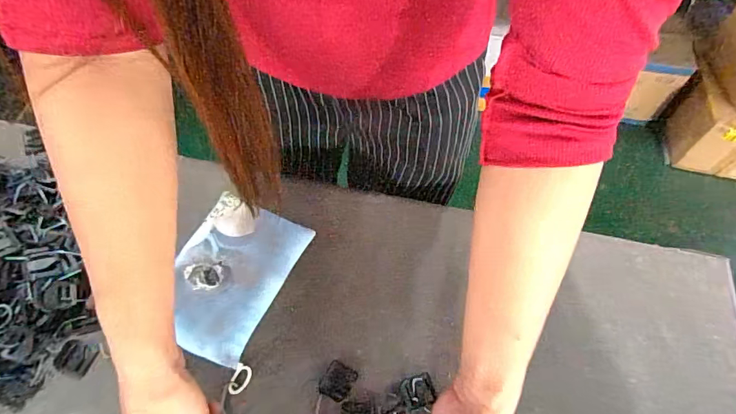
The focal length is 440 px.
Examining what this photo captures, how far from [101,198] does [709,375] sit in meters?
0.574

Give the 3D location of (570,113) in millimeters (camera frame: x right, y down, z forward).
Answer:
(122, -56, 260)

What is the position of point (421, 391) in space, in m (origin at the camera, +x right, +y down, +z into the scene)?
(0.052, 0.178, 0.410)

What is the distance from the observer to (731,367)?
0.430 m

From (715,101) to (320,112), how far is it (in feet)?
3.983

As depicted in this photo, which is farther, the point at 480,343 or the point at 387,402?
the point at 387,402

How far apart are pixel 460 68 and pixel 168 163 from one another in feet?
0.981

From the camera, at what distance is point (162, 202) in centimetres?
31.4

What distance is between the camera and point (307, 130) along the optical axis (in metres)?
0.536

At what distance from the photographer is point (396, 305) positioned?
467 millimetres

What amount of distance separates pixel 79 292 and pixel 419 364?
0.348 meters

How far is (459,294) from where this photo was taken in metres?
0.467

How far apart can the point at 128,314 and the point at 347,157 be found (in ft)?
1.053

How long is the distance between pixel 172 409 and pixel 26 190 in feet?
1.197

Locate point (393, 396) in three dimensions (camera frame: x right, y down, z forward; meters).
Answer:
(0.025, 0.182, 0.409)

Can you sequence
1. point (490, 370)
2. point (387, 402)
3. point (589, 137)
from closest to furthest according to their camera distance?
point (589, 137), point (490, 370), point (387, 402)

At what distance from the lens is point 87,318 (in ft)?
1.452

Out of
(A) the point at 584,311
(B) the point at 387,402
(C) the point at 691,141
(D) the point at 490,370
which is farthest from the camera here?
(C) the point at 691,141

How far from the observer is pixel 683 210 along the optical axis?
4.043 feet

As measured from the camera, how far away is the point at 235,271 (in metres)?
0.448

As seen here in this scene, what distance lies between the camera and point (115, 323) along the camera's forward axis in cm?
28.9

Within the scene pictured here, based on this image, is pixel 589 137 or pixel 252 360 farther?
pixel 252 360

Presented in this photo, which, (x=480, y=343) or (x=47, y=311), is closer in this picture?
(x=480, y=343)
